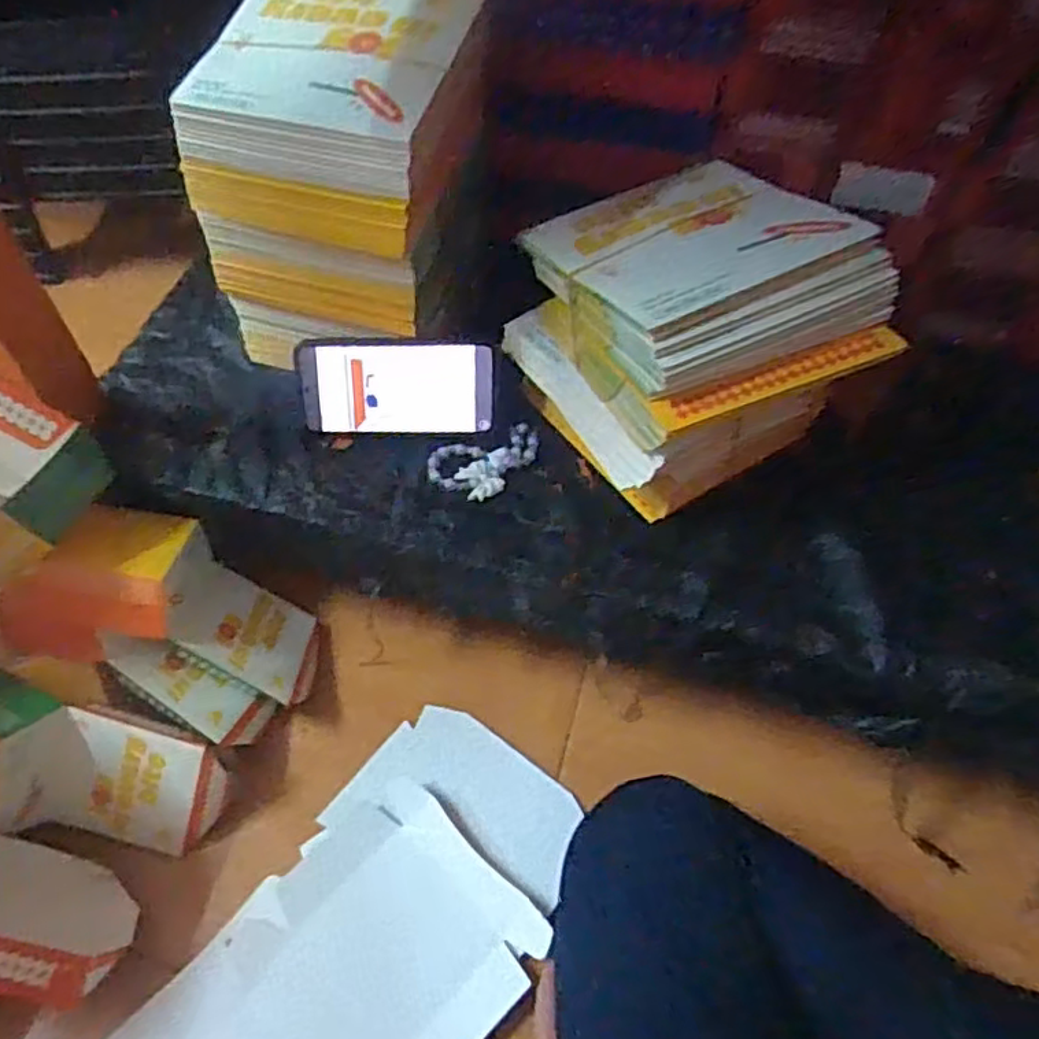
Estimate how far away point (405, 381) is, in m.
0.64
